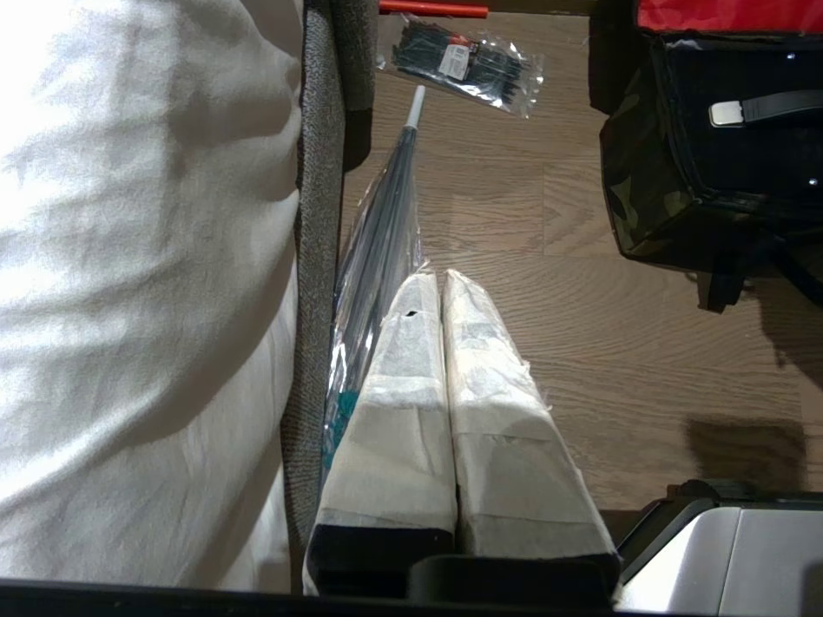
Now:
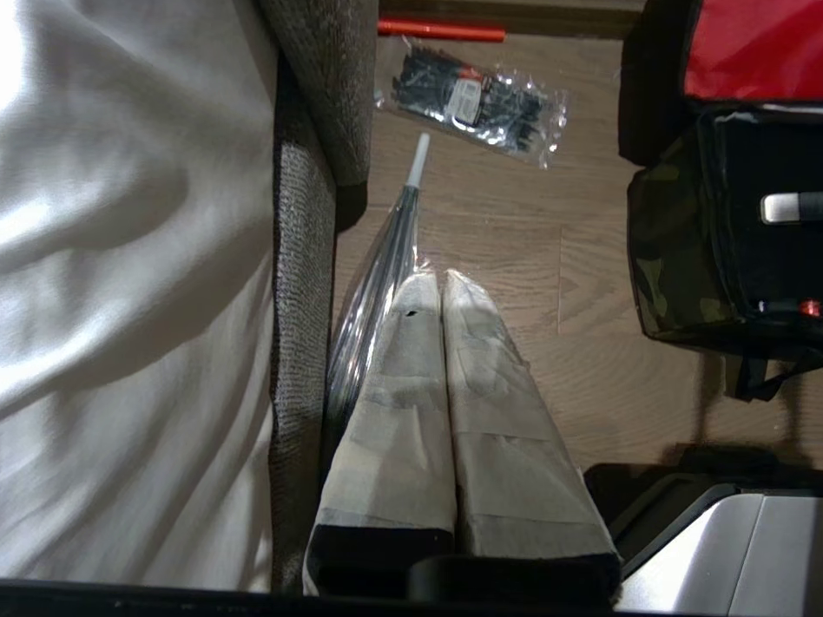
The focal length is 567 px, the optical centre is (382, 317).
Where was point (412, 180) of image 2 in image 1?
[410, 122]
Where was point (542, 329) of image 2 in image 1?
[529, 251]
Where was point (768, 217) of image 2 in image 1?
[716, 121]
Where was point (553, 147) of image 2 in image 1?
[533, 101]
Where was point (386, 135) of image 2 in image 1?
[388, 92]
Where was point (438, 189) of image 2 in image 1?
[434, 135]
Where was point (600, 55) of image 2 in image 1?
[570, 27]
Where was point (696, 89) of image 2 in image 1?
[648, 23]
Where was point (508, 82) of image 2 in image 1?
[492, 45]
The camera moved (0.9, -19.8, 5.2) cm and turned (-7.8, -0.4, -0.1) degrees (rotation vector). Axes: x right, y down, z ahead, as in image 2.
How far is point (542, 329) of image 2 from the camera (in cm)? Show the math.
Same point in image 1: (529, 251)
Lens distortion: small
Corrected for the turn = (529, 251) rotated by (7.8, 0.4, 0.1) degrees = (537, 171)
Disparity in y = 171 - 329 = -158 px
Pixels from centre = 171 - 317 = -146 px
Depth = (focal length * move down - pixels from centre * move ahead) / disparity = (567 * (-19.8) - (-146) * 5.2) / (-158) = (-11226.6 - (-759.2)) / (-158) = -10467.4 / (-158) = 66.2 cm
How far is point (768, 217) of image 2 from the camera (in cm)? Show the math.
Same point in image 1: (716, 121)
Lens distortion: small
Corrected for the turn = (716, 121) rotated by (7.8, 0.4, 0.1) degrees = (742, 29)
Disparity in y = 29 - 217 = -188 px
Pixels from centre = 29 - 317 = -288 px
Depth = (focal length * move down - pixels from centre * move ahead) / disparity = (567 * (-19.8) - (-288) * 5.2) / (-188) = (-11226.6 - (-1497.6)) / (-188) = -9729 / (-188) = 51.8 cm
